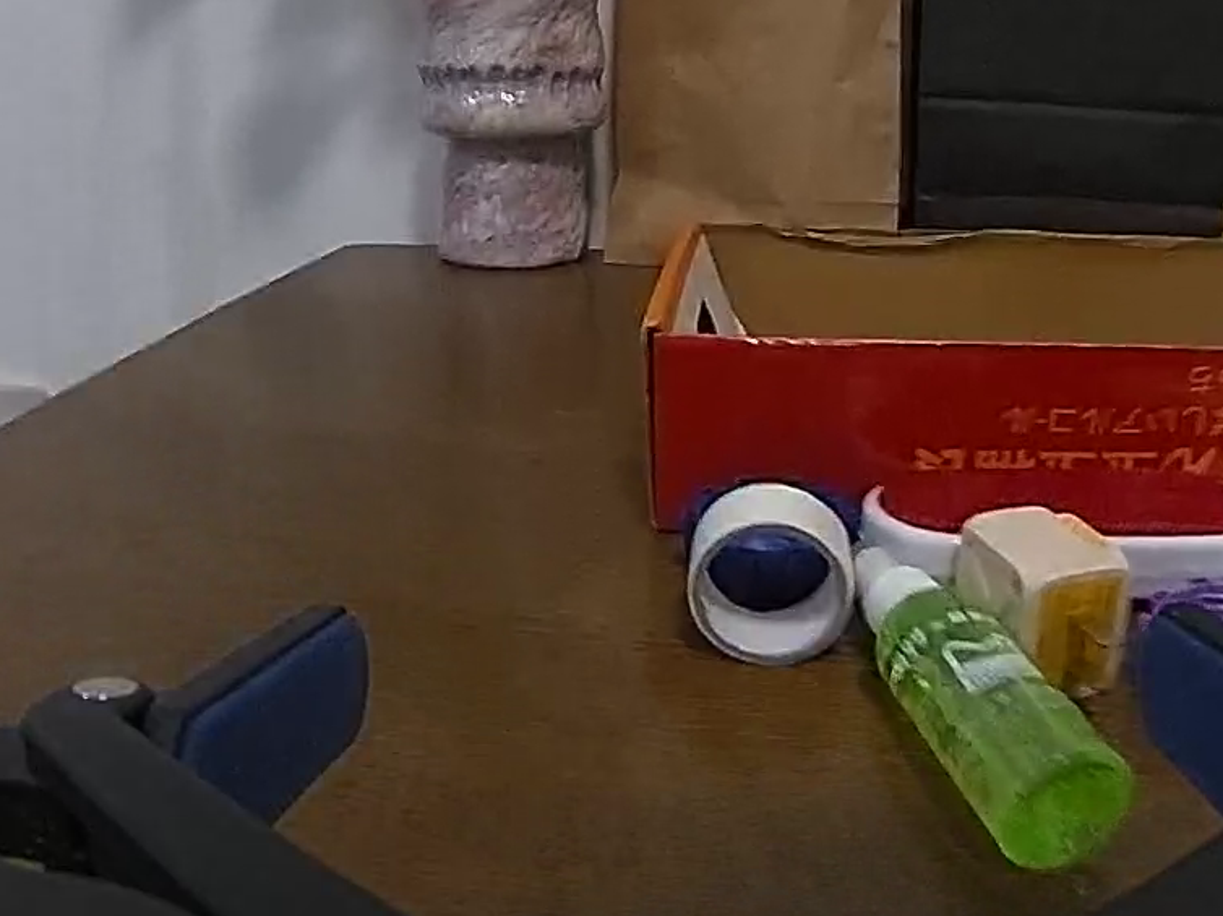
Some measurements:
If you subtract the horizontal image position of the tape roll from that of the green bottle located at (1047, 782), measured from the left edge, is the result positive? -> yes
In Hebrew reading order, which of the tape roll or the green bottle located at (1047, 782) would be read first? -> the green bottle
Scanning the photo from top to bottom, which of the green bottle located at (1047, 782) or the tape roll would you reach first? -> the tape roll
